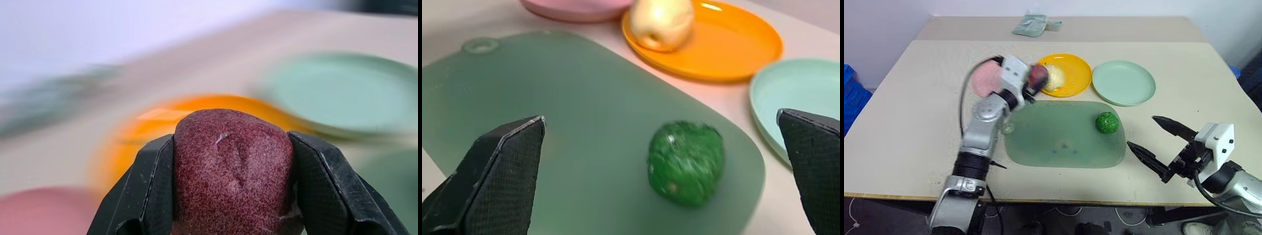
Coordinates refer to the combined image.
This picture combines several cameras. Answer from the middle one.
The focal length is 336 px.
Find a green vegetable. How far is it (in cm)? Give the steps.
Location: (685, 161)
Opposite edges: (679, 204), (691, 122)
Apparent size = sqrt((691 - 679)**2 + (204 - 122)**2) = 83 px
Physical size ~ 5.6 cm
Depth = focal length * physical size / apparent size = 336 * 5.6 / 83 = 22.7 cm
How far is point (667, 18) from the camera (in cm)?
36.1
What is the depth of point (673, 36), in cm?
37.0
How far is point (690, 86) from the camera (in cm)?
35.1
